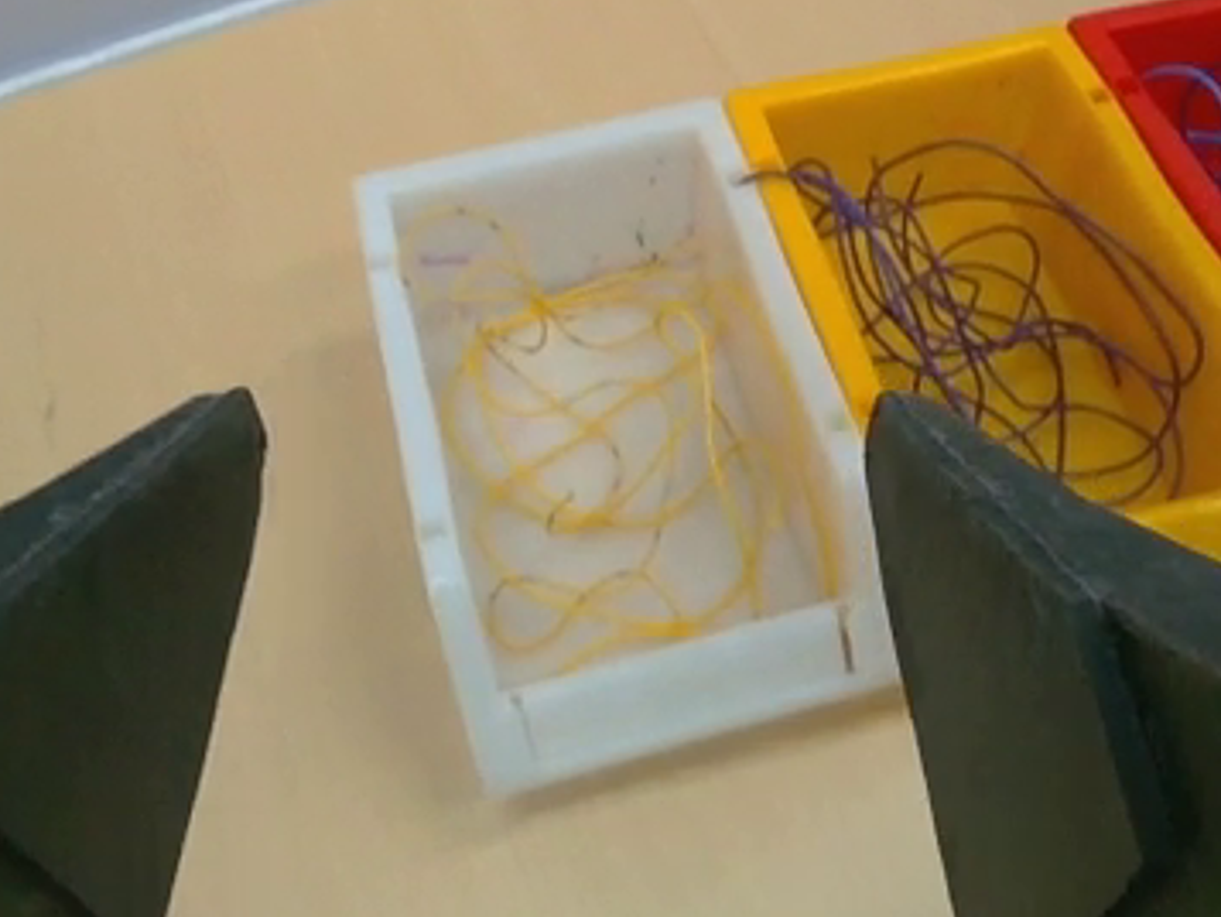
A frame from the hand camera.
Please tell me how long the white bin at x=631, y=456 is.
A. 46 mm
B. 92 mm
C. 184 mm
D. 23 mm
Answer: C.
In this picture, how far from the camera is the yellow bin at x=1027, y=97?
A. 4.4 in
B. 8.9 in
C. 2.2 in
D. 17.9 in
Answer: D.
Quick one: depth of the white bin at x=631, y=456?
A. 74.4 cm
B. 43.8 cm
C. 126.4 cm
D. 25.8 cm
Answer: B.
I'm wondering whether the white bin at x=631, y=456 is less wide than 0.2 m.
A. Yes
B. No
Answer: A.
